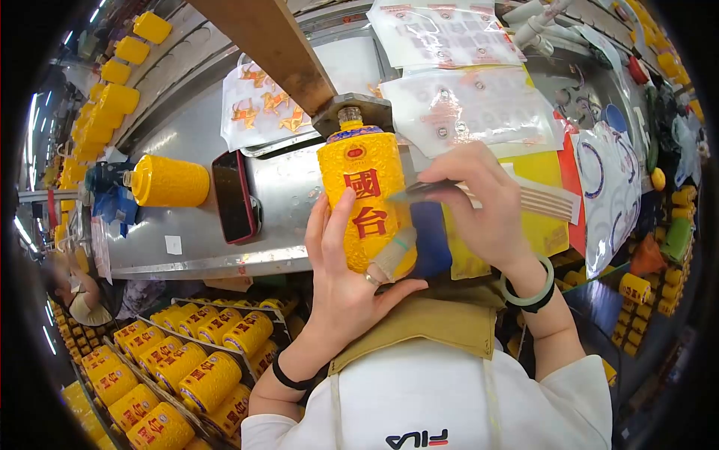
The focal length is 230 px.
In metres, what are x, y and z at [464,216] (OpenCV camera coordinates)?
(0.088, -0.001, 0.196)

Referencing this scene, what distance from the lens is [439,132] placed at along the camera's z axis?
0.318 meters

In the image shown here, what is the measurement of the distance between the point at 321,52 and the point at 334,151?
0.278 m

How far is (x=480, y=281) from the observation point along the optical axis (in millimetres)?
449

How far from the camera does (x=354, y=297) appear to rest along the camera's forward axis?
206mm

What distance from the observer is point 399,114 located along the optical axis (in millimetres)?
318

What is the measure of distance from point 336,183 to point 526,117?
0.345m

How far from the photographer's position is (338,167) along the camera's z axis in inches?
8.33

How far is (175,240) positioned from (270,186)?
0.319 meters

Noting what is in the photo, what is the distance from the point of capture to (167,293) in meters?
1.215

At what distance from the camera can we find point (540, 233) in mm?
302

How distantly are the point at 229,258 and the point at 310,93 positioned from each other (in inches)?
13.88

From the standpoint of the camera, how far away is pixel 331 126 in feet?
0.872

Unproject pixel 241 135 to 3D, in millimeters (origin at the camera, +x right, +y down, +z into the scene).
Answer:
(-228, -148, 354)

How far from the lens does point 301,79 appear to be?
0.171m

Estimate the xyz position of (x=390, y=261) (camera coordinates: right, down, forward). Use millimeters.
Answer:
(21, 39, 201)

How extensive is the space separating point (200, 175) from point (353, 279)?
37.4 centimetres

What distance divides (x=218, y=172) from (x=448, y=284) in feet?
2.249
